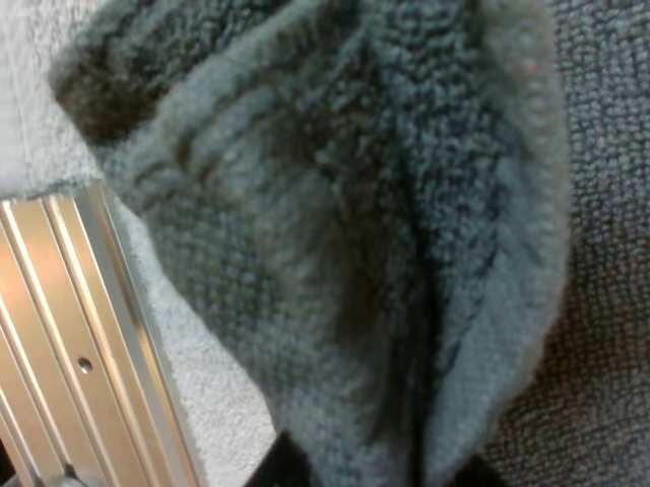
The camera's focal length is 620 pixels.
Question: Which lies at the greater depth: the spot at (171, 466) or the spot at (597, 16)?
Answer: That would be the spot at (171, 466).

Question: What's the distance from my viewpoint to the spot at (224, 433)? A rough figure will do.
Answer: It's about 23 centimetres away.

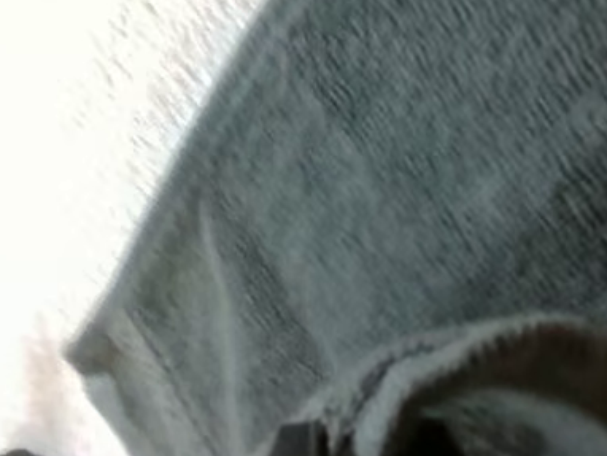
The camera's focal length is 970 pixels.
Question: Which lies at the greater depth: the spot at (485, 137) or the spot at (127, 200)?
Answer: That would be the spot at (127, 200).

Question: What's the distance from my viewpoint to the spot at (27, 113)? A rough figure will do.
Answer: It's about 37 centimetres away.

